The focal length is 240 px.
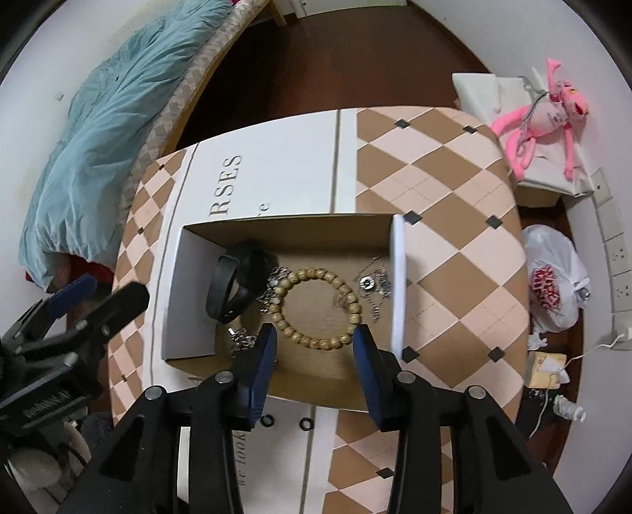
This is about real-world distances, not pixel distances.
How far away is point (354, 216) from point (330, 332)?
0.339 feet

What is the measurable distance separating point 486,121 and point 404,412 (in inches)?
28.20

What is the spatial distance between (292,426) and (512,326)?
0.728 ft

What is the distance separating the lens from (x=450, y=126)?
0.213 m

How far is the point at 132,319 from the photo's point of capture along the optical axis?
10.5 cm

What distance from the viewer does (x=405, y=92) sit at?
76.6 cm

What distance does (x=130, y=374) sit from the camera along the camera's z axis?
0.266 metres

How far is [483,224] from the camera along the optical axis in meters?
0.185

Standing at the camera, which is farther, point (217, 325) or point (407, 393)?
point (217, 325)

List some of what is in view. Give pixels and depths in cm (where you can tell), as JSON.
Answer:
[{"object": "table", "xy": [454, 222], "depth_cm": 19.4}, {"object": "plastic bag", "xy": [553, 281]}, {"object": "black band", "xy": [229, 295]}, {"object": "pink plush toy", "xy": [545, 115]}, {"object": "wooden bead bracelet", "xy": [322, 307]}, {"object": "open cardboard box", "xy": [397, 285], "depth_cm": 13.1}]

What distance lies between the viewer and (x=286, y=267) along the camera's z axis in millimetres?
227

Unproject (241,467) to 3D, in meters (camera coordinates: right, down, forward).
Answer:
(-0.081, 0.221, 0.195)

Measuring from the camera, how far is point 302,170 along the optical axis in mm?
251

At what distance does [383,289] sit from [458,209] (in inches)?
4.15

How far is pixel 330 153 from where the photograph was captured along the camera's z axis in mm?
246

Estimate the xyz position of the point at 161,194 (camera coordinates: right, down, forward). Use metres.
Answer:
(-0.242, -0.118, 0.320)

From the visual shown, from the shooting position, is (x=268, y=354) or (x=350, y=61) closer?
(x=268, y=354)

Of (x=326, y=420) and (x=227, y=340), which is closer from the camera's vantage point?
(x=326, y=420)
